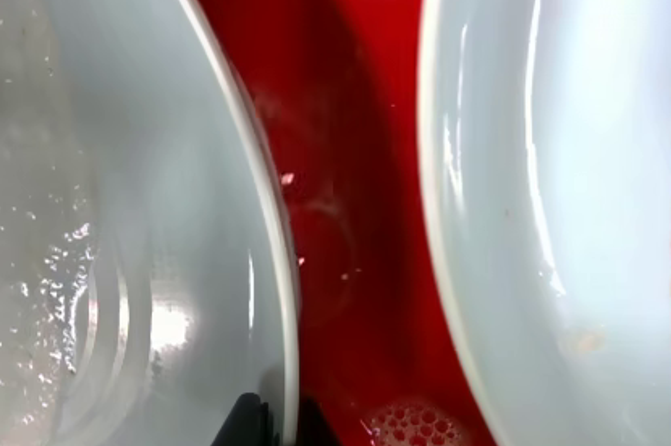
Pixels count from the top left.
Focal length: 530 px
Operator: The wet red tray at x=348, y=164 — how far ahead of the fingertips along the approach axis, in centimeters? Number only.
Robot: 0.6
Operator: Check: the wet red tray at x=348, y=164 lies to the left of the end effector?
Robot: No.
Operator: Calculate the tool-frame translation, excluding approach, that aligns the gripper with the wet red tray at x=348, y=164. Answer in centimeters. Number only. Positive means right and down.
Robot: 1.1, -4.6
